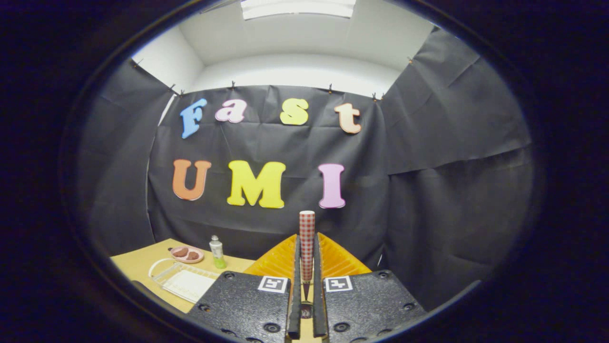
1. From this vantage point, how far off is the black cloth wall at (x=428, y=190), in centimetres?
55.7 cm
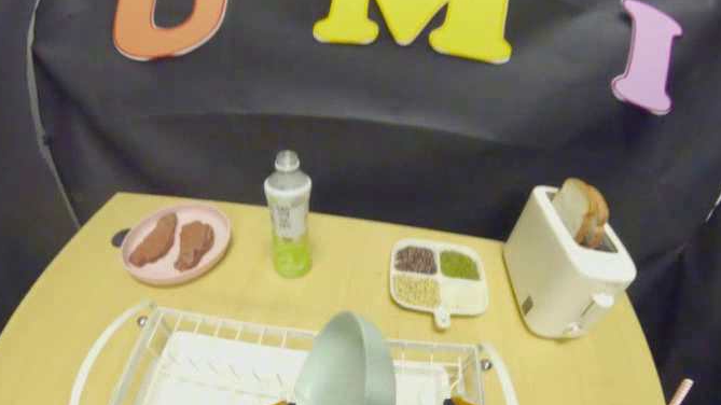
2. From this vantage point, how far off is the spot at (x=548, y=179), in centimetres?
68.1 cm
